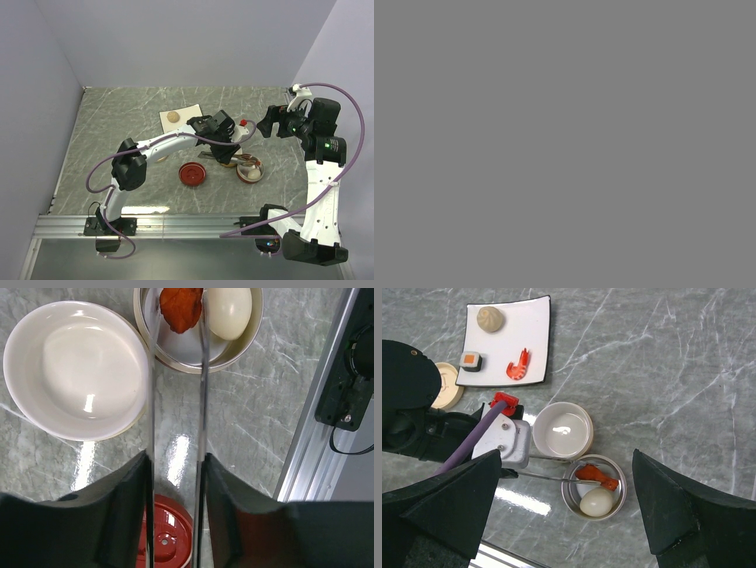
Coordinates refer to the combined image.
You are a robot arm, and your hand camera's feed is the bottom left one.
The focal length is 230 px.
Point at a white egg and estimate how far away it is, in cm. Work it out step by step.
Position in the image: (229, 310)
Opposite edges: (208, 314), (250, 314)
Apparent size = 250 - 208 = 42 px
True size ≈ 4.0 cm
Distance = focal length * true size / apparent size = 230 * 4.0 / 42 = 21.9 cm
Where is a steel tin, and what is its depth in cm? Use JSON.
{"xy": [178, 349], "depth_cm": 23.8}
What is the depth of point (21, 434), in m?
0.232
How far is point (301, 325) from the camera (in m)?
0.273
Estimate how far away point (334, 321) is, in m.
0.281
